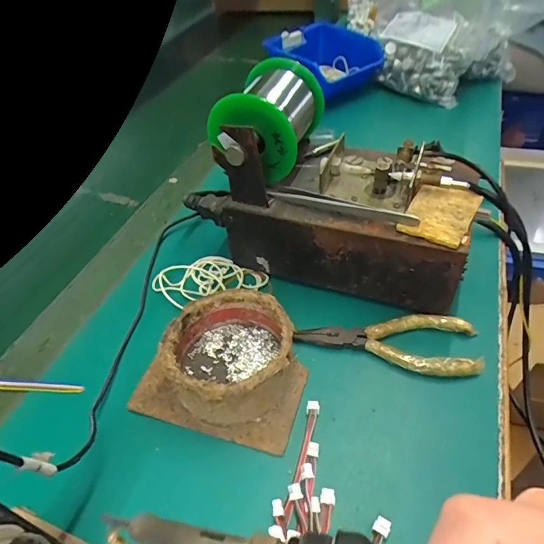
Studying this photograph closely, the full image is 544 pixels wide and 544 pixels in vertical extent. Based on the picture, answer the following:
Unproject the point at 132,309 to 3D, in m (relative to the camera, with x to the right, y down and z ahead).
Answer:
(-0.114, 0.030, 0.349)

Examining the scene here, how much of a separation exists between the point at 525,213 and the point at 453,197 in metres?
0.933

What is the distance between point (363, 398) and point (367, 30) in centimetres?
62.9

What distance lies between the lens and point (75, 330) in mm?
336

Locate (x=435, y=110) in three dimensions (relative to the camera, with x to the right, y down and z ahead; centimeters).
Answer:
(23.2, -23.0, 60.9)

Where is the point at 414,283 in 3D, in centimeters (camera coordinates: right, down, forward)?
(10.3, 0.8, 30.7)

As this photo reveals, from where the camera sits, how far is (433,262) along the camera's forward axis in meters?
0.287

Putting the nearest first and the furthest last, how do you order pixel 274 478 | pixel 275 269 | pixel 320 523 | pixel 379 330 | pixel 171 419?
1. pixel 320 523
2. pixel 274 478
3. pixel 171 419
4. pixel 379 330
5. pixel 275 269

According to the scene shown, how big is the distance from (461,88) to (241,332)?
1.615ft

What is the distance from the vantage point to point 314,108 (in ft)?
1.154

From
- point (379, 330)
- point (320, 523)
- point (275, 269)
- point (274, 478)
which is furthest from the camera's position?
point (275, 269)

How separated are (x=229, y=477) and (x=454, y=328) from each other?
0.609ft

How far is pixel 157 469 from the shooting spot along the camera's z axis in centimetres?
26.0

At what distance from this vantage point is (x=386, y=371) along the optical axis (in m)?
0.295

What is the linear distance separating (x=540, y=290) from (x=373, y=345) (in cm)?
66.6

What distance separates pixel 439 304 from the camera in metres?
0.314

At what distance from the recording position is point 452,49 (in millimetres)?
544

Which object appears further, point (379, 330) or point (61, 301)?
point (61, 301)

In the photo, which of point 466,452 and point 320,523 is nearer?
point 320,523

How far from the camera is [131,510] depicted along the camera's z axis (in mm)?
245

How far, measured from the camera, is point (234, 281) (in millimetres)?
364

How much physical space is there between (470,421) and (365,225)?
0.471ft
